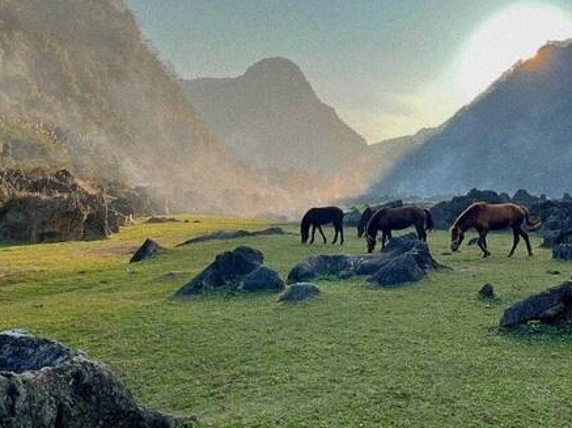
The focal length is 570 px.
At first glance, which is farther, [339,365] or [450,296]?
[450,296]

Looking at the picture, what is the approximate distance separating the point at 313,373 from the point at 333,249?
24554 millimetres

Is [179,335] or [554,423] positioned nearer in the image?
[554,423]

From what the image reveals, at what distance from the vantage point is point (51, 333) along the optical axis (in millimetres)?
15964

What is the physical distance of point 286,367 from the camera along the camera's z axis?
38.2 ft

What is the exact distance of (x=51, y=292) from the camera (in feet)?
79.6

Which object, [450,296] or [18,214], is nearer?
[450,296]

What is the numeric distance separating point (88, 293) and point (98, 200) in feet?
123

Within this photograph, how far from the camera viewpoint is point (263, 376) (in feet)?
36.8

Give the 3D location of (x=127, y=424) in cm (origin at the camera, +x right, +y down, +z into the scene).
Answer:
(-207, 277, 785)

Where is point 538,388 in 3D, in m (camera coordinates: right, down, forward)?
(4.33, 2.99, 9.62)

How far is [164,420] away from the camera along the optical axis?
27.5ft

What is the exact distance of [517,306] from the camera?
13592 mm

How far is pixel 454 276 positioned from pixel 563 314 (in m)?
8.55

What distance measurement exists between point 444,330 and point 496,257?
16.0 metres

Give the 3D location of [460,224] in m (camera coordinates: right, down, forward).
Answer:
(9.52, 0.58, 30.60)

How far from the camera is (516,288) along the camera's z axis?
745 inches

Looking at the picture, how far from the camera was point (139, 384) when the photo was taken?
11483 millimetres

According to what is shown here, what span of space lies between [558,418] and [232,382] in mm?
5704

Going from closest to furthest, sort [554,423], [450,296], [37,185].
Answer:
[554,423] < [450,296] < [37,185]

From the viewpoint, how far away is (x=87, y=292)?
2351 centimetres

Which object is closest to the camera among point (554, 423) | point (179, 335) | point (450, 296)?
point (554, 423)

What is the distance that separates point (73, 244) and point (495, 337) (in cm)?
4272
